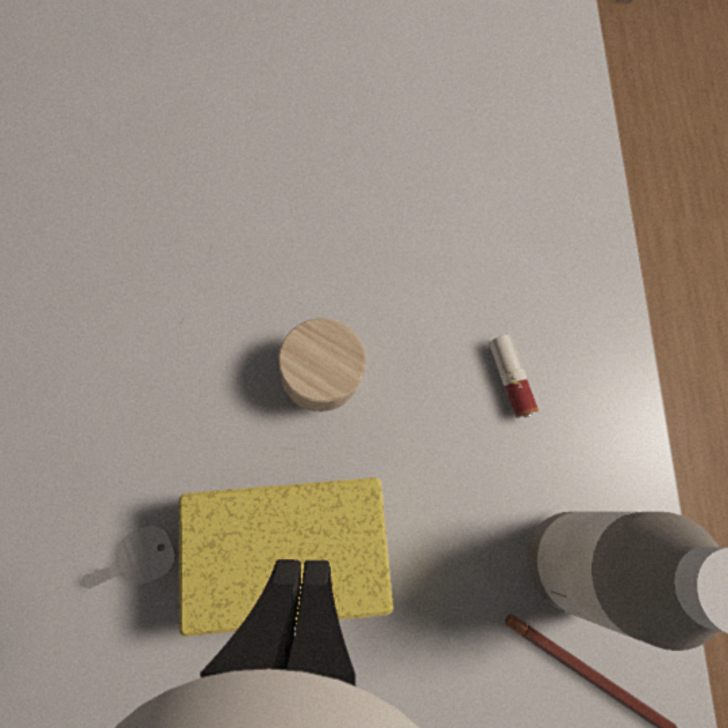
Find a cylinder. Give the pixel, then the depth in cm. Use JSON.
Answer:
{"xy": [322, 364], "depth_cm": 31.1}

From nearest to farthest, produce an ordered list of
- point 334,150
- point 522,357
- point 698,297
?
point 522,357 < point 334,150 < point 698,297

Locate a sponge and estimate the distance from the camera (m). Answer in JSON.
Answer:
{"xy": [273, 528], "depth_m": 0.282}

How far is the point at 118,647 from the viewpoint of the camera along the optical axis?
0.296 meters

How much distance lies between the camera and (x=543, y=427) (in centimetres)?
34.8

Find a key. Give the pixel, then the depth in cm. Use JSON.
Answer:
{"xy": [138, 558], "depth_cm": 30.5}

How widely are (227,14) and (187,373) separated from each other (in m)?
0.264

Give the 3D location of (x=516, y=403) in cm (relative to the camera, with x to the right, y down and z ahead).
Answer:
(9.1, 2.3, 33.9)

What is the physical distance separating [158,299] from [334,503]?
16.6cm

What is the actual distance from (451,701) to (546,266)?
26.7 cm

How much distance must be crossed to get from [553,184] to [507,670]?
310mm

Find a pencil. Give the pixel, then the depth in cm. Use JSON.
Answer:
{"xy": [593, 677], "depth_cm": 30.8}

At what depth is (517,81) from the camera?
0.413 meters

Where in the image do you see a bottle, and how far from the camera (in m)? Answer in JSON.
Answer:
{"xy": [639, 576], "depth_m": 0.230}

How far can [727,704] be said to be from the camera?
46.42 inches

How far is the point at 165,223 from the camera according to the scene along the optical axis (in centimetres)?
35.8

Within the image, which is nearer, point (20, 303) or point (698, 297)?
point (20, 303)

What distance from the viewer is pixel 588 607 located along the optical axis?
0.868 feet

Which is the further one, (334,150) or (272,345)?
(334,150)

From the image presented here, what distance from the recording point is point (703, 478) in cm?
129.8

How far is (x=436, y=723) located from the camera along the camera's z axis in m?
0.301

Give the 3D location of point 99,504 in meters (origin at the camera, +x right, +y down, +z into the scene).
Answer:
(-0.146, 0.078, 0.312)

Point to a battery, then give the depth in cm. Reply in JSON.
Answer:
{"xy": [513, 376], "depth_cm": 34.0}
